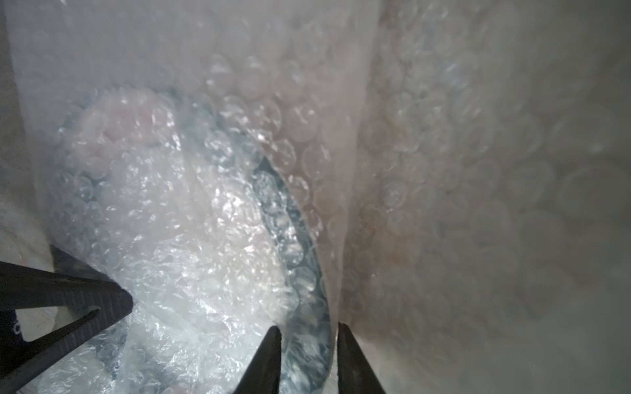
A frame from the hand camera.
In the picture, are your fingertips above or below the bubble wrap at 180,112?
below
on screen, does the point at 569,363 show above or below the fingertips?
below
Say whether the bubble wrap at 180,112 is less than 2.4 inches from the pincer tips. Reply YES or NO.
NO
